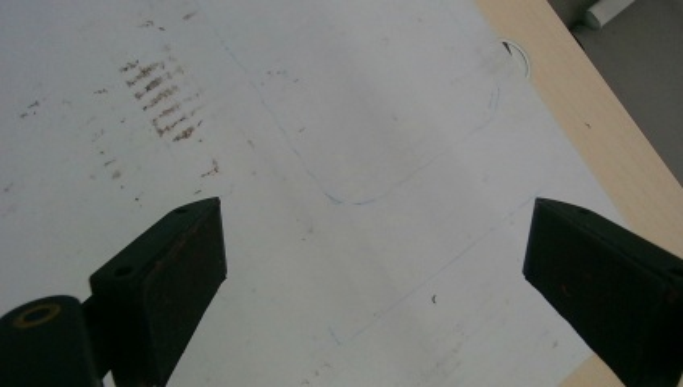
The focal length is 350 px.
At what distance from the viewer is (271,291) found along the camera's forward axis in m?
0.25

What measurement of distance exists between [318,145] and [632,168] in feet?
1.00

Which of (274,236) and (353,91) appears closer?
(274,236)

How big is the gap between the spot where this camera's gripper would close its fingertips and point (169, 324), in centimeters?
6.4

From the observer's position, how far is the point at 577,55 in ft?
1.12

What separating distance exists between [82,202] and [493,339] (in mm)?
318

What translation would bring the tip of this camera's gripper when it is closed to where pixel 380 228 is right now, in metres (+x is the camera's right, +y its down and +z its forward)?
(0.022, 0.020, 0.157)

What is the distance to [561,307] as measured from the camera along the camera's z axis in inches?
3.38

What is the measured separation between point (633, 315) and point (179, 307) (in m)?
0.09

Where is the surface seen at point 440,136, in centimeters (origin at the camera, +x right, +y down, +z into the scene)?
(8.2, -4.7, 28.8)

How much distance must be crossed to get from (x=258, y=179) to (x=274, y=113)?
53mm

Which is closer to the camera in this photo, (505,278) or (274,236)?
(274,236)

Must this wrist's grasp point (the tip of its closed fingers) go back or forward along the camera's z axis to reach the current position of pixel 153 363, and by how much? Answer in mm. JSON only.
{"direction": "back", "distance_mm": 47}

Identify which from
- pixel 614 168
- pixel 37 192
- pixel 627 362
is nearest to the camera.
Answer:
pixel 627 362

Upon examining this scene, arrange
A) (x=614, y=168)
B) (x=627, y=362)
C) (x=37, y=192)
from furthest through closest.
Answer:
(x=614, y=168) > (x=37, y=192) > (x=627, y=362)

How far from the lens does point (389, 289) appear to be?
0.865 ft

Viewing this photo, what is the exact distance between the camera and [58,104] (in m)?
0.25

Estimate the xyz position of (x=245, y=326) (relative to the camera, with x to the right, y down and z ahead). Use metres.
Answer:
(-0.067, 0.094, 0.245)

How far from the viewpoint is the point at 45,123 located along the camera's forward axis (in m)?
0.24

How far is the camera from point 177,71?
263 millimetres

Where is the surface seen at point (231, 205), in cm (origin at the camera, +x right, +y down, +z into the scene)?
(-8.0, 0.9, 25.5)

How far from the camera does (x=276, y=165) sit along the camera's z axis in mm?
265

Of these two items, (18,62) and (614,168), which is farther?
(614,168)

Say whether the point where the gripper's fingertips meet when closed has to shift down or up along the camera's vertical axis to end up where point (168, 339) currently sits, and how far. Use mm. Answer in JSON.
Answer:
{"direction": "down", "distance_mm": 23}

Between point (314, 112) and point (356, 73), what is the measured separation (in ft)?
0.16

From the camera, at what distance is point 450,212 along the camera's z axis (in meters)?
0.28

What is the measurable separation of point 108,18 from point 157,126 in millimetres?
92
